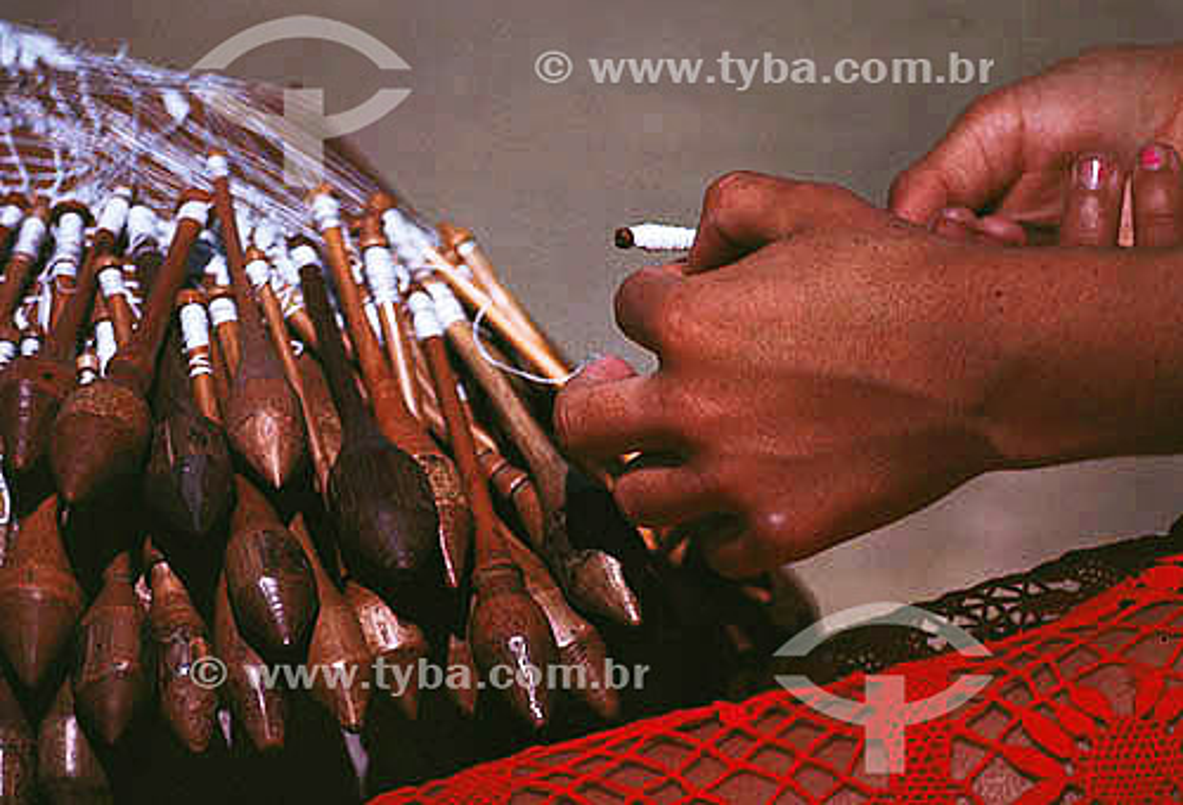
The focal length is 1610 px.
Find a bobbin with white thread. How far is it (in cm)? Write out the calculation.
Position in the image: (391, 308)
Endpoints: (370, 214), (417, 417)
Apparent size = sqrt((417 - 370)**2 + (417 - 214)**2) = 208 px
True size ~ 6.2 cm
Depth = focal length * true size / apparent size = 1610 * 6.2 / 208 = 48.0 cm
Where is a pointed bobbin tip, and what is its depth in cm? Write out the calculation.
Position in the image: (98, 439)
Endpoints: (65, 500), (126, 389)
Apparent size = sqrt((126 - 65)**2 + (500 - 389)**2) = 127 px
True size ~ 3.0 cm
Depth = focal length * true size / apparent size = 1610 * 3.0 / 127 = 38.0 cm
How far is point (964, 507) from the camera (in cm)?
53.1
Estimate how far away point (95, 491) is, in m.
0.374
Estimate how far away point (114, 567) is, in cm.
39.1
